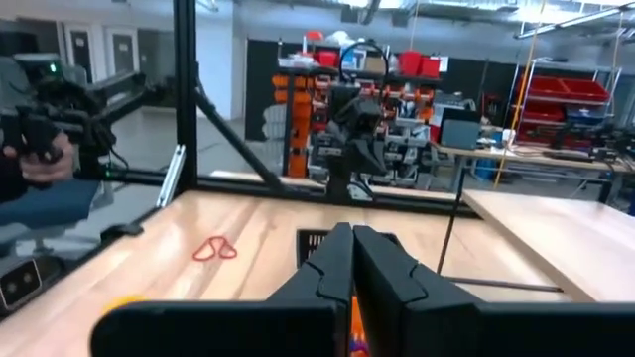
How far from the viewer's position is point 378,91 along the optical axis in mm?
2186

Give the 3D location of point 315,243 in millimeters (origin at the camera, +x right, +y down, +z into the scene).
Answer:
(-6, 99, 497)

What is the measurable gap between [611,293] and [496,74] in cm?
439.8

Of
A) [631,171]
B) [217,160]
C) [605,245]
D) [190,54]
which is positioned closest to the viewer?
[605,245]

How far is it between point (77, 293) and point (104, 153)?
1.601 ft

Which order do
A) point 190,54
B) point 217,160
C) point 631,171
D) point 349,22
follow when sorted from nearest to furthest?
point 190,54 < point 631,171 < point 217,160 < point 349,22

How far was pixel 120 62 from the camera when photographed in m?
3.808

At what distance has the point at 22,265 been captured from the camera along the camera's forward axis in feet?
1.172

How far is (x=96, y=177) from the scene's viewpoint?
0.778 metres

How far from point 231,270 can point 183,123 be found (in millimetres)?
406

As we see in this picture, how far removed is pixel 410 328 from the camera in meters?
0.055

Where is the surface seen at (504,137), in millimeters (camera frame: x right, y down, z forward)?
(1401, -319, 2398)

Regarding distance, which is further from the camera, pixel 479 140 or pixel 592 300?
pixel 479 140

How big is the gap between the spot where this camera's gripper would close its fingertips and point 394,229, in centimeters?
57.5

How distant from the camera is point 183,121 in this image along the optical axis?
723 millimetres

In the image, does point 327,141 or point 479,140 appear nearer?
point 327,141

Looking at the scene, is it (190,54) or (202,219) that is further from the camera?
(190,54)

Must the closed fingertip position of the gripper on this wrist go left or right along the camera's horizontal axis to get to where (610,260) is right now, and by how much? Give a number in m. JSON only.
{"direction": "right", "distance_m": 0.239}

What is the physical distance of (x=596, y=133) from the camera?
247.1 cm

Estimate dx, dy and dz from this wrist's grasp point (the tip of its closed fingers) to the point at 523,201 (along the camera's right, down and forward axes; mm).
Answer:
(255, 10, 304)

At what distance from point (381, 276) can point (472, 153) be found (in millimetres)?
2341

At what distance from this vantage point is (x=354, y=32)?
3.900 meters

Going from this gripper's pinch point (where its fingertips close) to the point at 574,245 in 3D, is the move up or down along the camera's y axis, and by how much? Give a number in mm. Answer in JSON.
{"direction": "down", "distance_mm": 43}

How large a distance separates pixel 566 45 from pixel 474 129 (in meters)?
2.882

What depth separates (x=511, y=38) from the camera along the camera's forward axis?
386.5 cm

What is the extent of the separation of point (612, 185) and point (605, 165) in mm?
364

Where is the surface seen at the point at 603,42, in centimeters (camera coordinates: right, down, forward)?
(342.1, -165.2, 380.4)
